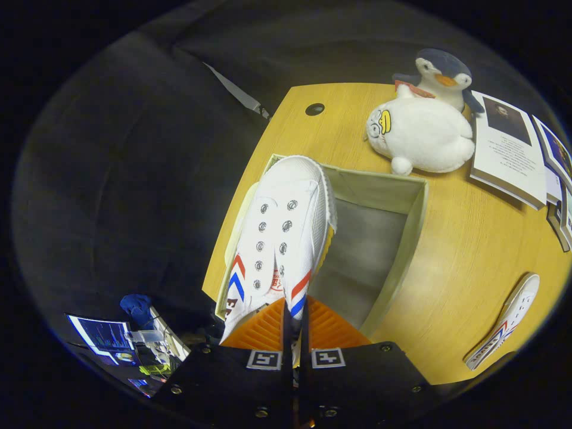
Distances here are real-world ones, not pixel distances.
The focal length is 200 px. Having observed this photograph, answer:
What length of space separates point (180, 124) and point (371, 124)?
2.425 ft

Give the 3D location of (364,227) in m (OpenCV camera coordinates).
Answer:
(0.140, 0.026, 0.331)

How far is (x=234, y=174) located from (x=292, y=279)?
35.10 inches

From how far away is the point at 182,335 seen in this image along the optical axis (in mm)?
947

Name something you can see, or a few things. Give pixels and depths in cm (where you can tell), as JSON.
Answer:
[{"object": "white plush", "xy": [420, 137], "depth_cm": 22.0}, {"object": "open box", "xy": [412, 238]}, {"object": "penguin toy", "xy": [442, 74]}]

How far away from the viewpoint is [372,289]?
0.290m

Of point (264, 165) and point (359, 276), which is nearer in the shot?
point (359, 276)

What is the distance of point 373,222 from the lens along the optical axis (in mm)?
323

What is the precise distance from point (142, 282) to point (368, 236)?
1.002 m

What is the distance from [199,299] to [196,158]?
2.970ft

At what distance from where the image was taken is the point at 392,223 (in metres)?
0.305

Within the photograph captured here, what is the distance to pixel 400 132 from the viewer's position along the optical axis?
0.243 meters

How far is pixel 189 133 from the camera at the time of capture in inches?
27.65

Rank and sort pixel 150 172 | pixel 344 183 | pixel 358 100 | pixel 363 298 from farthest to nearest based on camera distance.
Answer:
pixel 150 172 > pixel 358 100 > pixel 363 298 > pixel 344 183

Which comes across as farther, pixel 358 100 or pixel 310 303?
pixel 358 100

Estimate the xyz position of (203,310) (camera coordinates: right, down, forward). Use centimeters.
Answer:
(-54.4, 70.2, 103.8)

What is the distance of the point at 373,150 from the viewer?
1.182 ft

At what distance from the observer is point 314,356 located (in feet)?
0.201
